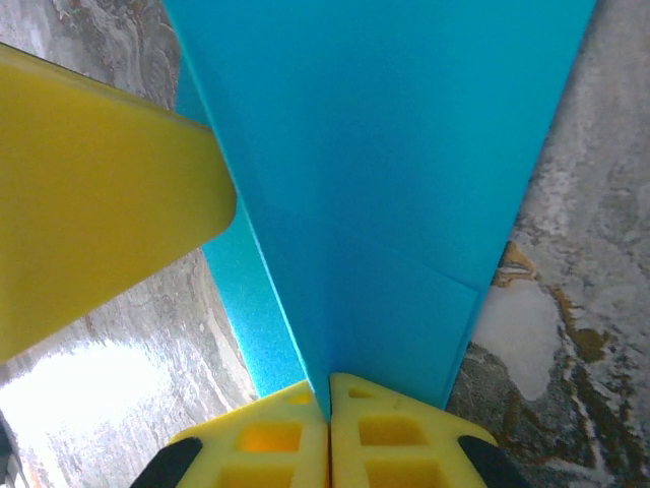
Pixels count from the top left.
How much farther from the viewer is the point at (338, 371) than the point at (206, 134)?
2.8 cm
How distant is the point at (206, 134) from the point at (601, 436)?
8.1 cm
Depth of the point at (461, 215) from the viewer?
7.1 cm
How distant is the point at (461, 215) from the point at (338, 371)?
4.4 cm
